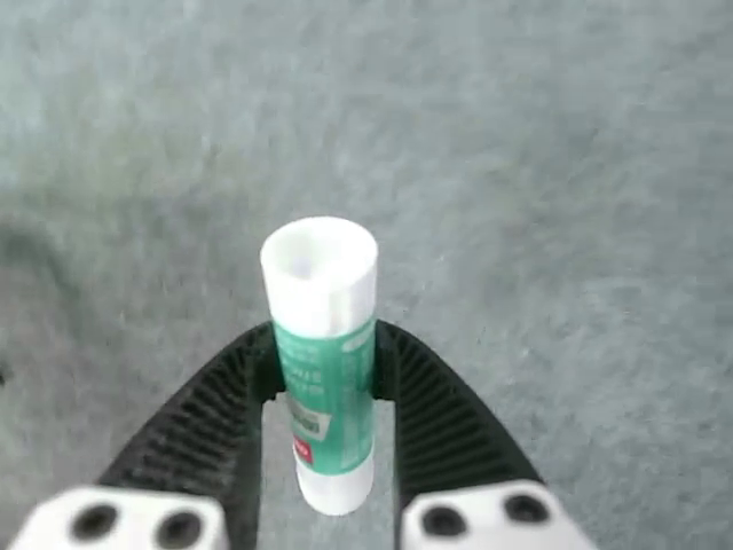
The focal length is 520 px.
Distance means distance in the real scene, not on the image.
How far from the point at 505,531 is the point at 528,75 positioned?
7.56 inches

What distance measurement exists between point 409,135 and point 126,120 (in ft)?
0.41

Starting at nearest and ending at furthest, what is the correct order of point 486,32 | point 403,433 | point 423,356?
1. point 403,433
2. point 423,356
3. point 486,32

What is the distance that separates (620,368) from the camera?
0.23 m

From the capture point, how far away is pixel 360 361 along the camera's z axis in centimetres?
11.8

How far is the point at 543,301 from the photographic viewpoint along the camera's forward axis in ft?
0.74

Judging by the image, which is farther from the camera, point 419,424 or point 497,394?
point 497,394

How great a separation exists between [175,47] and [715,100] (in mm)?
227

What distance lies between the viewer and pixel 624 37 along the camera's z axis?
0.21 m

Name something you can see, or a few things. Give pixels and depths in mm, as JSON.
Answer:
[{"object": "glue stick", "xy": [322, 378], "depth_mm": 117}]

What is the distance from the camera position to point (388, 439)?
23.6cm

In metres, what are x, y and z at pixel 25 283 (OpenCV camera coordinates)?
(-0.153, 0.007, 0.240)

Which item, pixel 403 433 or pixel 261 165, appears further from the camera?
pixel 261 165

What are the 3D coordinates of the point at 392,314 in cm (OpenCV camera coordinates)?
(1.4, 2.1, 23.0)

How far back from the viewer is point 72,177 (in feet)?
0.77

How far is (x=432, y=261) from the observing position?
0.23m

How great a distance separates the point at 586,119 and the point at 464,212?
6.2 centimetres

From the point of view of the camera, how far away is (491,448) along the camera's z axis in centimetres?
9.1
